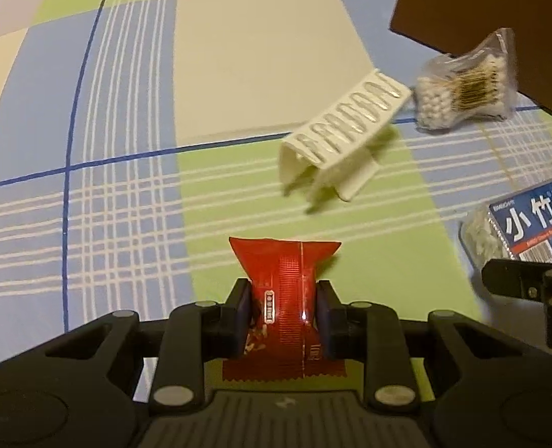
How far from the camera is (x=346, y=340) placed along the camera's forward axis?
0.330ft

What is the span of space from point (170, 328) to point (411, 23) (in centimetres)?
29.0

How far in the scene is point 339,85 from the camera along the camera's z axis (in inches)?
9.83

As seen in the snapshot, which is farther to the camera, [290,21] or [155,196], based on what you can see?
[290,21]

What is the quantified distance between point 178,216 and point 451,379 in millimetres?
167

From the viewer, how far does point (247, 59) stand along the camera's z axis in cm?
25.4

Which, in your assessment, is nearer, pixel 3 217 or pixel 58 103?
pixel 3 217

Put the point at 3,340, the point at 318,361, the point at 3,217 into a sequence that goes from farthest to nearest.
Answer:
1. the point at 3,217
2. the point at 3,340
3. the point at 318,361

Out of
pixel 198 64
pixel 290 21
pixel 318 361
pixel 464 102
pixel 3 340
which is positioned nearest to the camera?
pixel 318 361

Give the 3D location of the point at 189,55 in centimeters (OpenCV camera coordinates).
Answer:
(-6.5, -12.3, 25.3)

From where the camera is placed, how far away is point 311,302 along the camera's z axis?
0.143 m

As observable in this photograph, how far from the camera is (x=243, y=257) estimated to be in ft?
0.520

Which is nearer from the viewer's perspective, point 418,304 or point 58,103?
point 418,304

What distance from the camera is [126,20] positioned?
268 mm

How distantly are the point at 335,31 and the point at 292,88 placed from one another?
77 mm

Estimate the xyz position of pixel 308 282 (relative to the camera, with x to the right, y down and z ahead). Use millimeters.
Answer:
(13, 23, 147)

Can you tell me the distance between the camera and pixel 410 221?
0.211m

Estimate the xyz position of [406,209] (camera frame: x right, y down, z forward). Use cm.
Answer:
(7.7, -0.8, 21.5)

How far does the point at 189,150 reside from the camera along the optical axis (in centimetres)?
22.1

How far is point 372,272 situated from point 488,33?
0.689ft

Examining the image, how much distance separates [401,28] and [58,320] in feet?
1.059

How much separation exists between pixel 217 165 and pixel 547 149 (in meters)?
0.256

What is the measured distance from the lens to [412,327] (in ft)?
0.320
